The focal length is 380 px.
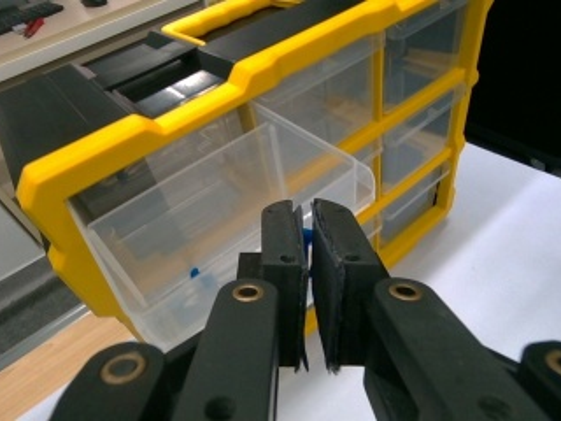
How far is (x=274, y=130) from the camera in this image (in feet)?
0.72

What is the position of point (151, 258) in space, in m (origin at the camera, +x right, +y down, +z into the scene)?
(-0.072, 0.027, 0.209)

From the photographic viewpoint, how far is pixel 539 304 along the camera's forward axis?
416 mm

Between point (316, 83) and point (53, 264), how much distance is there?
19.0 cm

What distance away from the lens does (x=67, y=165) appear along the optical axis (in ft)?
0.58

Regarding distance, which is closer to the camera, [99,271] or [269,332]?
[269,332]

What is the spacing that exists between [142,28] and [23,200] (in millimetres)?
1241

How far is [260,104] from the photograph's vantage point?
232mm

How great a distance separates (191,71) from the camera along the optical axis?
251 mm

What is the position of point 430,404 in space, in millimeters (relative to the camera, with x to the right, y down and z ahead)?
(20, 27, 53)

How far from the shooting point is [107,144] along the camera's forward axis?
7.25 inches

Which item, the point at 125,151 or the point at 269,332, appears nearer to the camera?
the point at 269,332

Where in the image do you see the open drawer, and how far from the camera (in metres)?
[242, 188], 0.227 metres

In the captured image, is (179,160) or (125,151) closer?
(125,151)

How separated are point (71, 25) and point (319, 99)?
119.1 centimetres

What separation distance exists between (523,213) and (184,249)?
0.47m

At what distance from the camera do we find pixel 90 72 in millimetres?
262

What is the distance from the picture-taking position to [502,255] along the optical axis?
46.5cm
